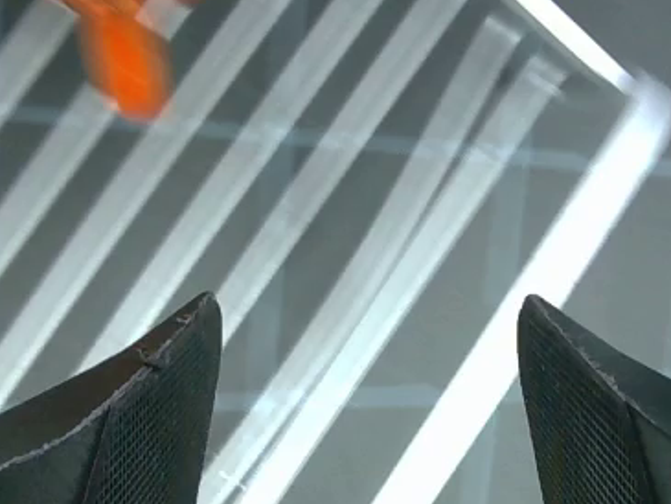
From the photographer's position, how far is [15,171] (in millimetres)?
257

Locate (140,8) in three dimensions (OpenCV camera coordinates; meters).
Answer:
(-0.048, -0.061, 0.180)

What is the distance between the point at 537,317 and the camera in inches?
5.15

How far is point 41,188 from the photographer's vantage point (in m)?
0.261

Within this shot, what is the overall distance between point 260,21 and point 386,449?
18.7 cm

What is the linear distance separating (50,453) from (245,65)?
21.5 cm

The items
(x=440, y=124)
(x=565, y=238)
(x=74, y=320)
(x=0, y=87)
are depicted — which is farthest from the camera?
(x=440, y=124)

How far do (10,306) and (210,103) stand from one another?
10.2cm

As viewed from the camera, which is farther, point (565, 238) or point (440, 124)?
point (440, 124)

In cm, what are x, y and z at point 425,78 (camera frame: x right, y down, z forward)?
(3.7, -7.1, 29.2)

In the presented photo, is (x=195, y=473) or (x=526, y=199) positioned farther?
(x=526, y=199)

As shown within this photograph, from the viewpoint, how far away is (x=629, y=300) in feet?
1.121

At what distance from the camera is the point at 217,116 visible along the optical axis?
273mm

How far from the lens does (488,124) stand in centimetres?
30.4

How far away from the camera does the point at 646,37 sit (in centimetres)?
31.8

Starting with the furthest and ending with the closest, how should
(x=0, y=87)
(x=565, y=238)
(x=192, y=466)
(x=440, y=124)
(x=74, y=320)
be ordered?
(x=440, y=124), (x=74, y=320), (x=0, y=87), (x=565, y=238), (x=192, y=466)

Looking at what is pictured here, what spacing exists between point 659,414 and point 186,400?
3.00 inches

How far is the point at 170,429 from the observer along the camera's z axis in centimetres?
11.6

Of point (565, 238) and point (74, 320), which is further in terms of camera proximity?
point (74, 320)

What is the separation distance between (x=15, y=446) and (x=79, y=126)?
0.200 m

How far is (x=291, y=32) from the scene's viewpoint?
0.898 feet

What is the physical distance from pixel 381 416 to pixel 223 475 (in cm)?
7.0

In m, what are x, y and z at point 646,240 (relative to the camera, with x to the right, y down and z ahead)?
(0.150, -0.006, 0.338)
